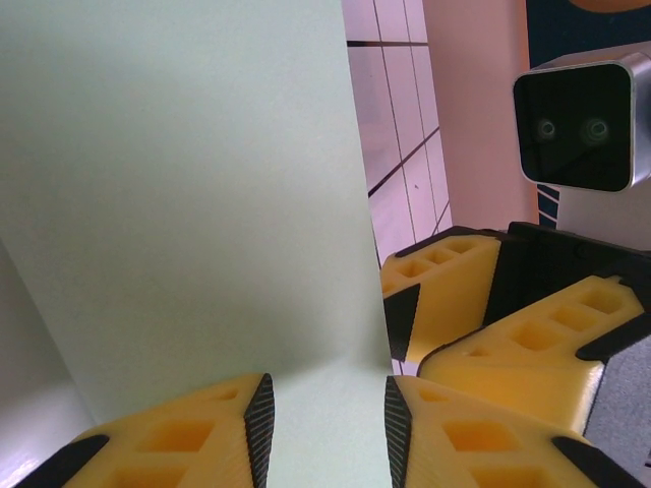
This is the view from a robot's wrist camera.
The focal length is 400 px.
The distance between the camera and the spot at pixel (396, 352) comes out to 14.0 cm.
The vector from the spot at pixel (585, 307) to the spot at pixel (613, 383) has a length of 2.1 cm.
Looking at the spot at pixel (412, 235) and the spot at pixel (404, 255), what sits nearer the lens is the spot at pixel (404, 255).
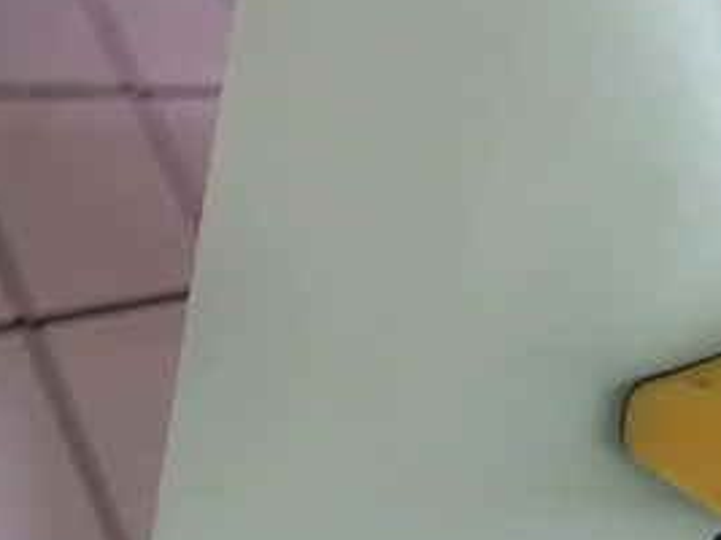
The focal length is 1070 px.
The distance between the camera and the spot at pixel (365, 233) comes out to 21.6 cm.
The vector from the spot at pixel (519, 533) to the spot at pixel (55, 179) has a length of 24.6 cm.
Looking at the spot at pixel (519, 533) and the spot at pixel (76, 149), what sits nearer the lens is the spot at pixel (519, 533).
